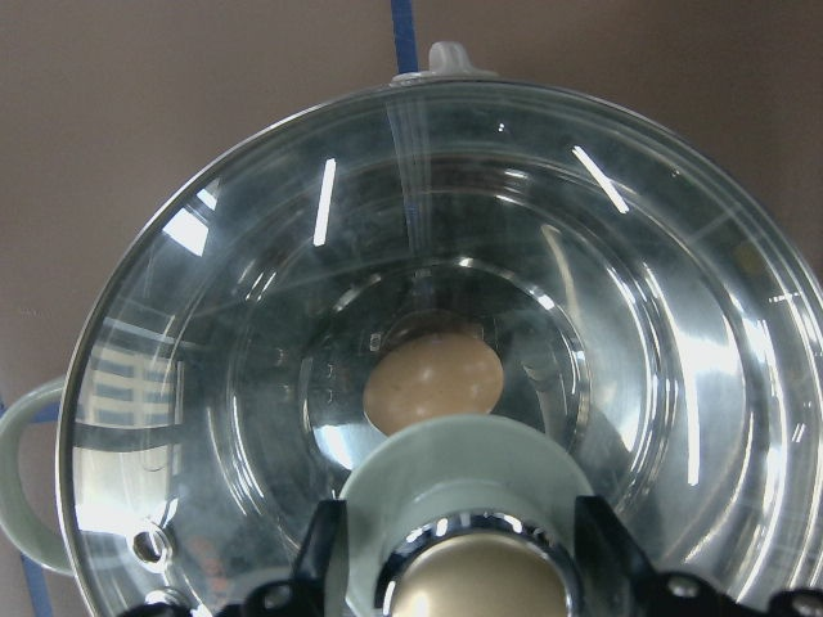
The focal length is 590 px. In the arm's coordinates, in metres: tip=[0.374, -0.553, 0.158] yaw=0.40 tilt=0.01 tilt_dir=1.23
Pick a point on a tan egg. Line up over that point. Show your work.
Tan egg: pixel (446, 373)
Going straight down, the gripper lands at: (459, 527)
Error right in the picture: about 0.002 m
Error up in the picture: about 0.024 m
Picture right, in the arm's axes = (cos(yaw), sin(yaw)) = (cos(0.40), sin(0.40)) = (0.921, 0.389)
Picture up, in the arm's axes = (-sin(yaw), cos(yaw)) = (-0.389, 0.921)
Move = error right * picture right + error up * picture up = 0.002 * (0.921, 0.389) + 0.024 * (-0.389, 0.921) = (-0.007, 0.023) m
New position = tip + move = (0.374, -0.553) + (-0.007, 0.023) = (0.367, -0.530) m
Distance to move = sqrt((-0.007)^2 + 0.023^2) = 0.024 m
Lined up before moving (within 0.02 m)? 0.024 >= 0.02, so no
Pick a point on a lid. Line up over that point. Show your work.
Lid: pixel (533, 219)
Going straight down, the gripper lands at: (459, 527)
Error right in the picture: about 0.037 m
Error up in the picture: about 0.087 m
Picture right, in the arm's axes = (cos(yaw), sin(yaw)) = (cos(0.40), sin(0.40)) = (0.921, 0.389)
Picture up, in the arm's axes = (-sin(yaw), cos(yaw)) = (-0.389, 0.921)
Move = error right * picture right + error up * picture up = 0.037 * (0.921, 0.389) + 0.087 * (-0.389, 0.921) = (0.000, 0.095) m
New position = tip + move = (0.374, -0.553) + (0.000, 0.095) = (0.374, -0.458) m
Distance to move = sqrt(0.000^2 + 0.095^2) = 0.095 m
Lined up before moving (within 0.02 m)? 0.095 >= 0.02, so no
